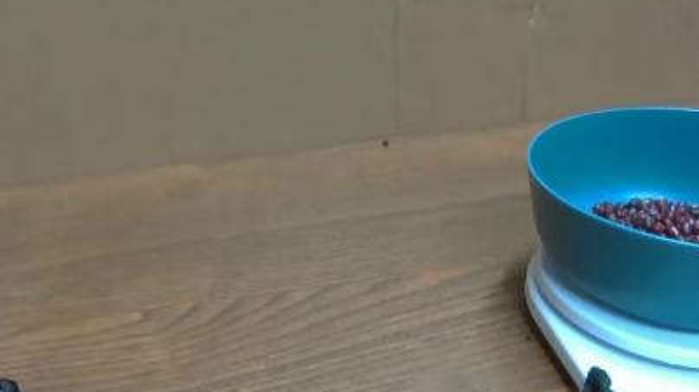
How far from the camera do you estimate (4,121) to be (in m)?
0.550

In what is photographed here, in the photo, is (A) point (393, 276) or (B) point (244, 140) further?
(B) point (244, 140)

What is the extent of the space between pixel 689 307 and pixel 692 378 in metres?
0.042

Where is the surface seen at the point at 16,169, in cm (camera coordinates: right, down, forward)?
(-35.2, -2.8, 57.3)

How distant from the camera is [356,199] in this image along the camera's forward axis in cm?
51.5

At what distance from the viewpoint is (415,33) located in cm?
59.3

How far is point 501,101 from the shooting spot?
2.119 ft

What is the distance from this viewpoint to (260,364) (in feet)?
1.102

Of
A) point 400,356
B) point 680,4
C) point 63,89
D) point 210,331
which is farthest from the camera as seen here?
point 680,4

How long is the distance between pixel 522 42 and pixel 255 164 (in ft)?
1.021

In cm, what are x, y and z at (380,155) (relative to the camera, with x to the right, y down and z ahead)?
(3.1, -4.1, 59.7)

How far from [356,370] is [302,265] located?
11.4 centimetres

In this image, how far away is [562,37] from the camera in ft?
2.052

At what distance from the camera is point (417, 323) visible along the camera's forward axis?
365 millimetres

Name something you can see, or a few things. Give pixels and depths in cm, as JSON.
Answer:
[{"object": "plain tan wall", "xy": [96, 20], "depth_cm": 52.7}]

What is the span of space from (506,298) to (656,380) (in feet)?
0.358

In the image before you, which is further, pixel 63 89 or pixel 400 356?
pixel 63 89

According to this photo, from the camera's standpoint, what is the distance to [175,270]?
16.85 inches
